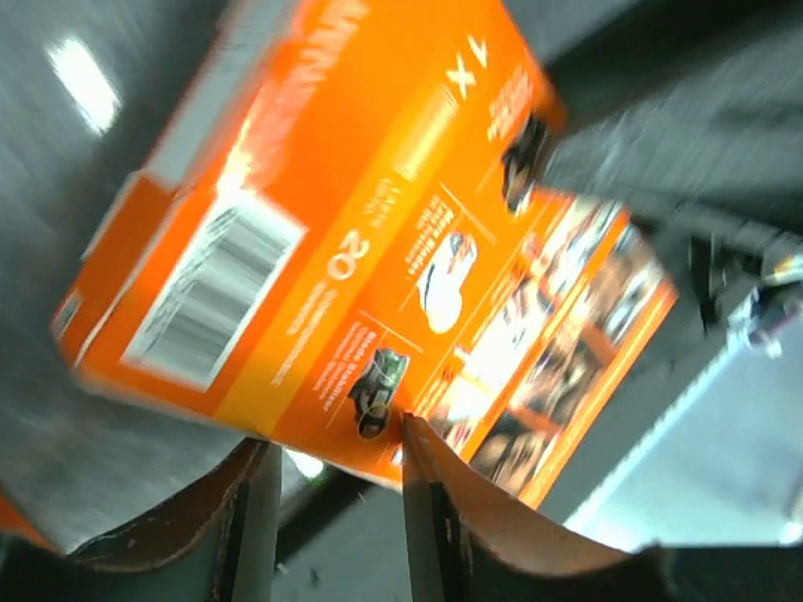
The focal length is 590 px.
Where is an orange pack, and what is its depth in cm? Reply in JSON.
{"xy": [331, 254], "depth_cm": 11.1}
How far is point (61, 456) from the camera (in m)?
0.128
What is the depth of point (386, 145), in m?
0.107
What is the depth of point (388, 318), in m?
0.128
